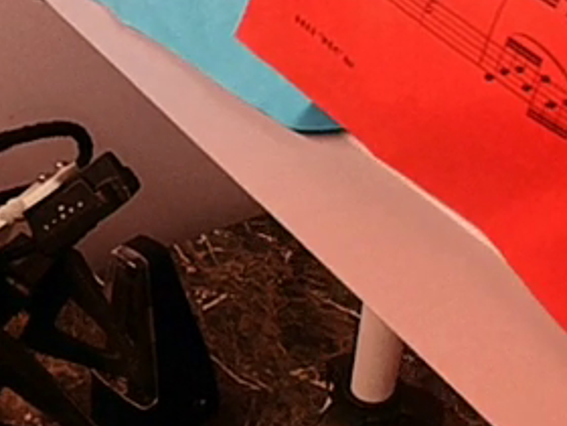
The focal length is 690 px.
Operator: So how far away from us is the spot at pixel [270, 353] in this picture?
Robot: 74.7 cm
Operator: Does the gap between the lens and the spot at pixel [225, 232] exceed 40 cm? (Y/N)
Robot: Y
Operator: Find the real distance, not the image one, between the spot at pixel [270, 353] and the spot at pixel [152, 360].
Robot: 19.3 cm
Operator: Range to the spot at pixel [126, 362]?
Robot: 39.4 cm
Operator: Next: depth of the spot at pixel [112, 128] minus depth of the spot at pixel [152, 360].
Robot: 25.7 cm
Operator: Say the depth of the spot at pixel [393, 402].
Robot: 28.5 cm
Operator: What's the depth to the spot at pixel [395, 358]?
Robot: 27.4 cm
